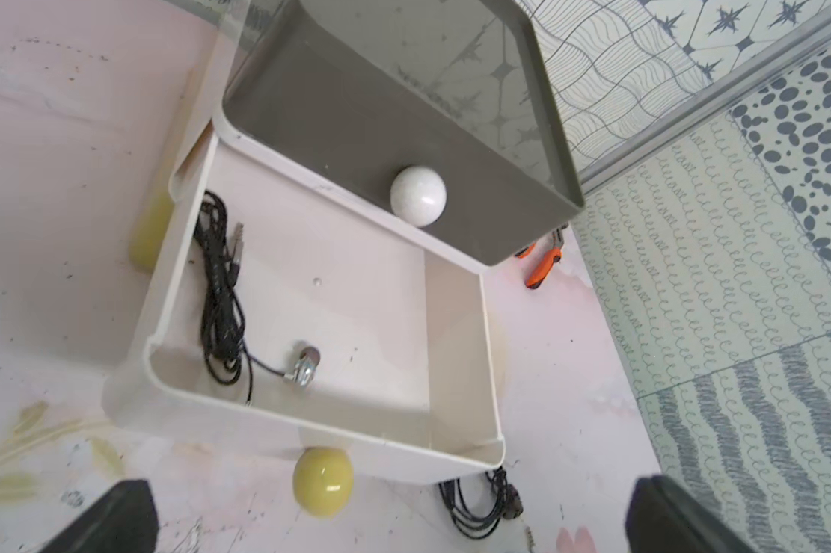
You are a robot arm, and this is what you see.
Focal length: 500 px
### Would you say the yellow knob @ <324, 465> is left or right of the gripper?
left

### Looking at this frame, how far are the fingertips from the white knob @ <419, 188>, in centimeters?
16.8

### How much reach is still needed along the approach axis to get level with the yellow knob @ <324, 465>, in centimeters?
9.6

